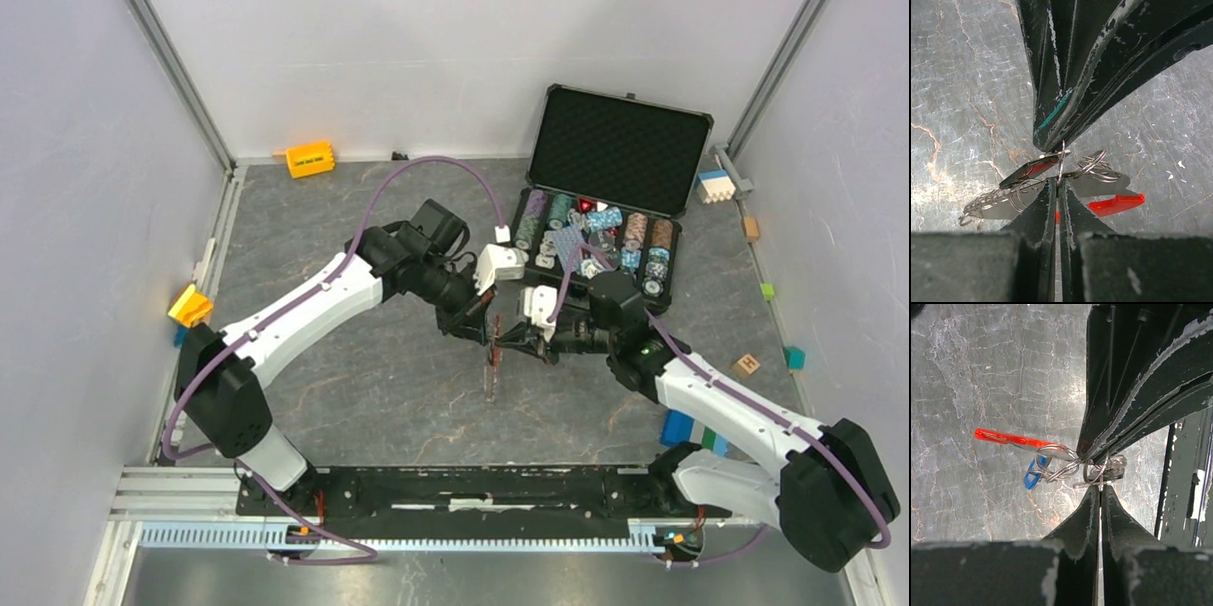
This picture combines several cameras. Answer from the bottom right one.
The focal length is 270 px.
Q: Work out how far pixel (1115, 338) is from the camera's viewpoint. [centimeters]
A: about 11.5 centimeters
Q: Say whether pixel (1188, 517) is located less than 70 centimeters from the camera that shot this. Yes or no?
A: yes
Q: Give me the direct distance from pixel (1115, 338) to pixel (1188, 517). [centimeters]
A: about 31.6 centimeters
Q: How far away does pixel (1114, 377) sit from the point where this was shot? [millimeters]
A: about 121 millimeters
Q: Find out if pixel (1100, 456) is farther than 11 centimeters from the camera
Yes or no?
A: yes
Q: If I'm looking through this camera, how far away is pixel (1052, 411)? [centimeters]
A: about 31.0 centimeters
